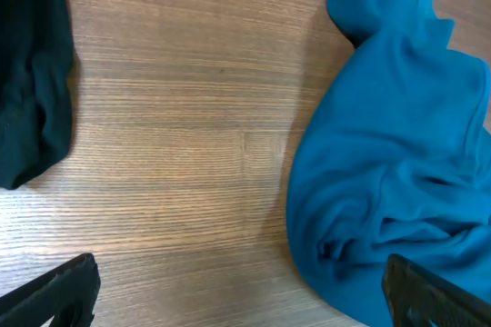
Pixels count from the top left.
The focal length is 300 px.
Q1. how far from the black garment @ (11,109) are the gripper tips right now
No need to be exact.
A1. Roughly 18 cm.

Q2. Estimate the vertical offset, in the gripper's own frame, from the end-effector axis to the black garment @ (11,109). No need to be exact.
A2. Up by 2 cm.

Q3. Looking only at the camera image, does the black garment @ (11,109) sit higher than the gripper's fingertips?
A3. Yes.

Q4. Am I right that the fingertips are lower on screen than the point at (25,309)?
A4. No.

